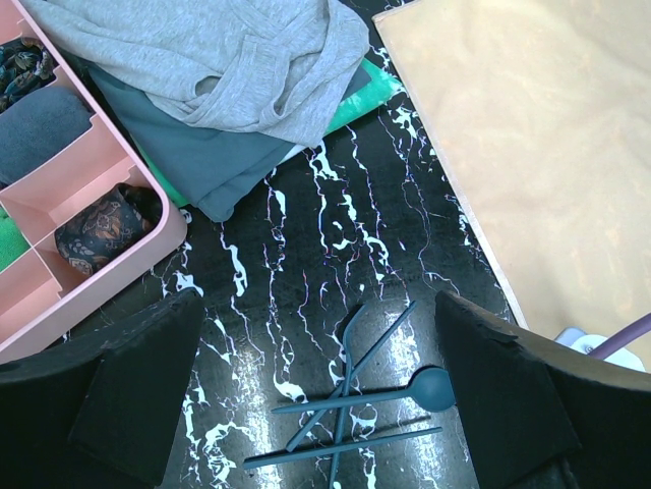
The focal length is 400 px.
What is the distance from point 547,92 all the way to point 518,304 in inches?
9.32

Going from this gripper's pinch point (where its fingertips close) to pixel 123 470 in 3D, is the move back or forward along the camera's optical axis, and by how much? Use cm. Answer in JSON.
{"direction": "back", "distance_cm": 6.0}

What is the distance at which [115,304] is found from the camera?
39.4 cm

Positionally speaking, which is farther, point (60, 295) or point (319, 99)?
point (319, 99)

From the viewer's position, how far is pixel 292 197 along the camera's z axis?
1.360 feet

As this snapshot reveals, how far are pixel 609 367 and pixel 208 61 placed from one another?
40.5cm

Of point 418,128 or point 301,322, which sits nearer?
point 301,322

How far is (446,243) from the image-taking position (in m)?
0.41

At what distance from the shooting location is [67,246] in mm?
312

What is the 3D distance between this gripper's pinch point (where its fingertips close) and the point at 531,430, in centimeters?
8.2

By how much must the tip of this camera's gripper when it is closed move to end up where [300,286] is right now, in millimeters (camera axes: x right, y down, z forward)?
(-25, 19, 250)

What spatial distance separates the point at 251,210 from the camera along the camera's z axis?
1.351ft

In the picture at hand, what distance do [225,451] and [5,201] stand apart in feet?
0.98

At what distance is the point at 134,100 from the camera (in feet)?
1.24

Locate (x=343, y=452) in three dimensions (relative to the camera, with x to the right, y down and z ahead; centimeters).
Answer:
(1.6, 19.4, 37.5)

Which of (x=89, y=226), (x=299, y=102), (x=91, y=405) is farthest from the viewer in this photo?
(x=299, y=102)

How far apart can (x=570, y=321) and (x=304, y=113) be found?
335 mm

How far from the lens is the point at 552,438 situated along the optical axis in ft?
0.25

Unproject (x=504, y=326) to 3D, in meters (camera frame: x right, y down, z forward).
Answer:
(0.048, 0.021, 0.106)

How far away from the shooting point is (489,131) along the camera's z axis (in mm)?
428

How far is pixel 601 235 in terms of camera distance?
0.41m

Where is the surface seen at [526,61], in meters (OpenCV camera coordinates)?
(0.223, -0.209, 0.439)

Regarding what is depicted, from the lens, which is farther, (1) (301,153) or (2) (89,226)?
(1) (301,153)

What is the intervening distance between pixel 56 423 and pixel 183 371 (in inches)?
2.42

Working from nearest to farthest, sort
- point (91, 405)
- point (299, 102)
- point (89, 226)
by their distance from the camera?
point (91, 405) → point (89, 226) → point (299, 102)

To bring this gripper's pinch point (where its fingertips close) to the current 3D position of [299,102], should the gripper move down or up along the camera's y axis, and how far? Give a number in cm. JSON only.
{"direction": "up", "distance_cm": 15.7}

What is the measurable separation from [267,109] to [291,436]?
30.6 cm
